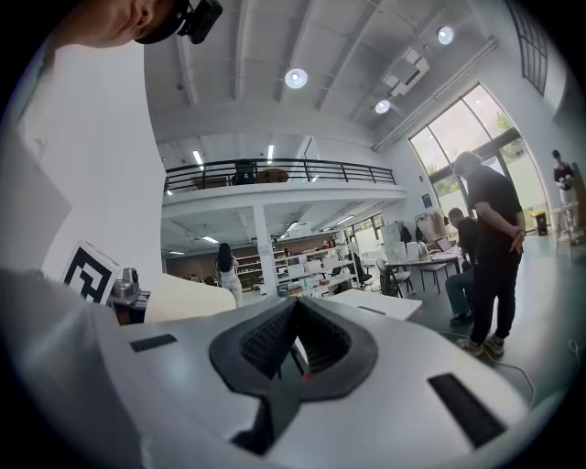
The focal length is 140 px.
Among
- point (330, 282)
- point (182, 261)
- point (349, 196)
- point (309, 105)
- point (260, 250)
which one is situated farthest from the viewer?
point (182, 261)

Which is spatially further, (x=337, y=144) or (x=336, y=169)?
(x=337, y=144)

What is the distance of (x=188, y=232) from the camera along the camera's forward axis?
4032 millimetres

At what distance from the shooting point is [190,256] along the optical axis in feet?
20.28

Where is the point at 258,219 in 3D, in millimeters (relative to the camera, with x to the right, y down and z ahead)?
(-803, -247, 2844)

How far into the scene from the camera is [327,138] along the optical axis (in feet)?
14.53

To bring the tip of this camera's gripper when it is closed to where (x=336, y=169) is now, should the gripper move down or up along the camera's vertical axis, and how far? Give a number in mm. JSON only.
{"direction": "up", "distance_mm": 1968}

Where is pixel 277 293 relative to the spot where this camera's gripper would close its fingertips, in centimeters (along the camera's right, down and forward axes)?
(-37.2, 119.2, 250.2)

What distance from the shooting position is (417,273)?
280.2cm

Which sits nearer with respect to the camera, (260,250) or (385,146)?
(260,250)

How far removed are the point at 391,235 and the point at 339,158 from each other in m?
3.62

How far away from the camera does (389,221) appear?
5.27 meters

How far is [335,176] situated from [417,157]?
10.705ft

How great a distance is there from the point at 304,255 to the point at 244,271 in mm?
4864

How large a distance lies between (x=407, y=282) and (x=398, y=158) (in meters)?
4.86

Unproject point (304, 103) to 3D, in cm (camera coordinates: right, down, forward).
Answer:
(27.9, -477.1, 406.8)

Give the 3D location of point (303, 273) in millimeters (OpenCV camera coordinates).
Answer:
(143, 910, 2902)

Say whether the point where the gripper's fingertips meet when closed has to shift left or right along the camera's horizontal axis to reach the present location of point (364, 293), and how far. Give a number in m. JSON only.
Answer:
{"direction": "right", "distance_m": 0.568}

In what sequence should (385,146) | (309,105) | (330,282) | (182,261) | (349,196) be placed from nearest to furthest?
(330,282), (349,196), (309,105), (385,146), (182,261)

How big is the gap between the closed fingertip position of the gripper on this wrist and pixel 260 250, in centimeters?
272.9

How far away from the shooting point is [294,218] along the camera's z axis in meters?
5.25

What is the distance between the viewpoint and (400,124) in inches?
138.42

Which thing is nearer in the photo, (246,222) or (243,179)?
(243,179)

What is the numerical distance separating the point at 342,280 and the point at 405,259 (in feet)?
5.28

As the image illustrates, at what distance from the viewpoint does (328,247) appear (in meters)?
3.29

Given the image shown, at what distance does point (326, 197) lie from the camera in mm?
3391

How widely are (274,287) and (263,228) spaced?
1.21 meters
